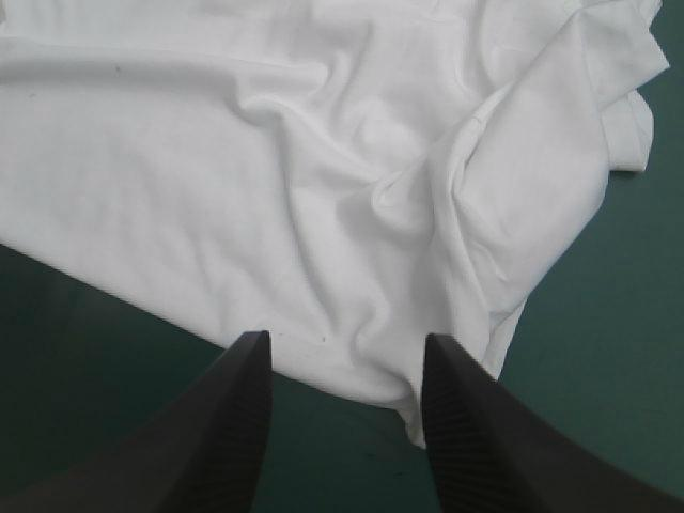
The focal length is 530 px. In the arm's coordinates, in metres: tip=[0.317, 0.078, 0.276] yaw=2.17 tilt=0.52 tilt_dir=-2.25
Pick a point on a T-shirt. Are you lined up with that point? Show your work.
T-shirt: pixel (428, 215)
Going straight down, the gripper lands at: (392, 330)
Error right in the image ~ 0.020 m
Error up in the image ~ 0.064 m
Image right, in the arm's axes = (cos(yaw), sin(yaw)) = (cos(2.17), sin(2.17)) = (-0.564, 0.826)
Image up, in the arm's axes = (-sin(yaw), cos(yaw)) = (-0.826, -0.564)
Move = error right * image right + error up * image up = 0.020 * (-0.564, 0.826) + 0.064 * (-0.826, -0.564) = (-0.064, -0.020) m
New position = tip + move = (0.317, 0.078) + (-0.064, -0.020) = (0.253, 0.058) m
Distance to move = sqrt((-0.064)**2 + (-0.020)**2) = 0.067 m
Lined up (within 0.02 m)? 0.067 >= 0.02, so no
